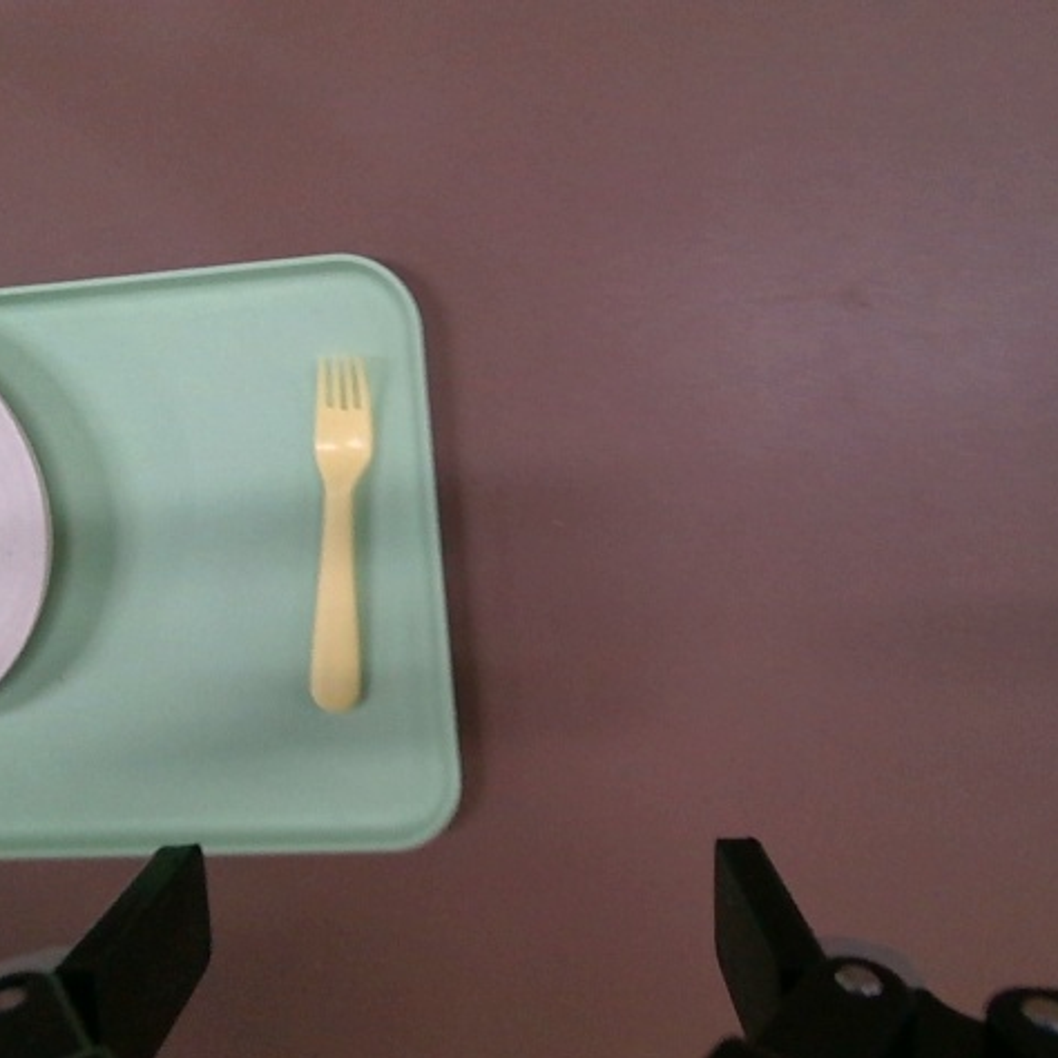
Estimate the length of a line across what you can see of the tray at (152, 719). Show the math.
True span ≈ 26.8 cm
Edge pixels: (119, 279), (130, 853)
Apparent span = sqrt((130 - 119)^2 + (853 - 279)^2) = 574 px
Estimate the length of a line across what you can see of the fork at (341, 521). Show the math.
True span ≈ 15.6 cm
Edge pixels: (338, 711), (345, 358)
Apparent span = sqrt((345 - 338)^2 + (711 - 358)^2) = 353 px
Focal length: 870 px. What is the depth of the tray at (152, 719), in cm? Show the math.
Depth = focal length * true span / apparent span = 870 * 26.8 / 574 = 40.6 cm
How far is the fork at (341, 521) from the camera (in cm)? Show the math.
Depth = focal length * true span / apparent span = 870 * 15.6 / 353 = 38.4 cm
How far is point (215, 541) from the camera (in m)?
0.39
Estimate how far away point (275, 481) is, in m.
0.38
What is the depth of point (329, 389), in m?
0.37
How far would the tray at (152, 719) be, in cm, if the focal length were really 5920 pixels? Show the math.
Depth = focal length * true span / apparent span = 5920 * 26.8 / 574 = 276.4 cm
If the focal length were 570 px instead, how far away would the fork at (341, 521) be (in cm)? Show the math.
Depth = focal length * true span / apparent span = 570 * 15.6 / 353 = 25.2 cm
